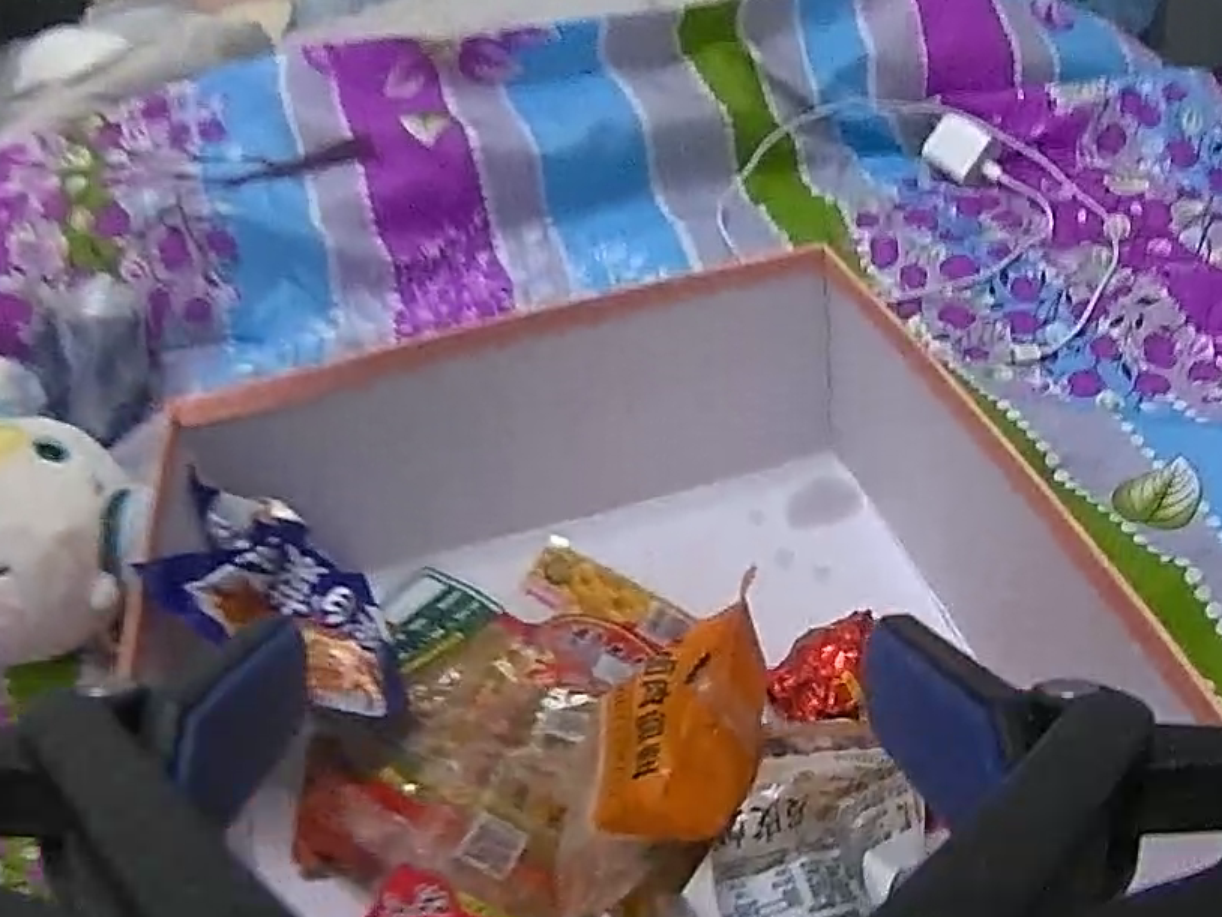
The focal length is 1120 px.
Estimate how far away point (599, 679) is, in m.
0.41
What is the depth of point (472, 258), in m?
0.76
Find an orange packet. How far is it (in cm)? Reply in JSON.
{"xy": [683, 745], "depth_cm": 29.8}
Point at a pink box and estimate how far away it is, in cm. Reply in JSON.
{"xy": [511, 338], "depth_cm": 48.9}
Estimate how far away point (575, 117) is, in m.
0.77
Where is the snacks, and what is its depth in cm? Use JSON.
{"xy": [554, 728], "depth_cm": 39.1}
